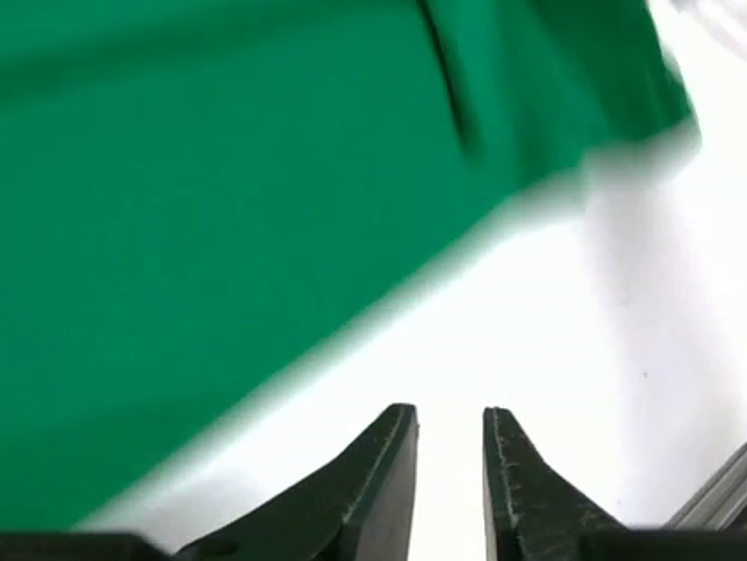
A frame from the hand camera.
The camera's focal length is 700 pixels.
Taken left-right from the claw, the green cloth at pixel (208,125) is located 2.9 inches left.
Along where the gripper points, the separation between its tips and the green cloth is 3.8 inches.
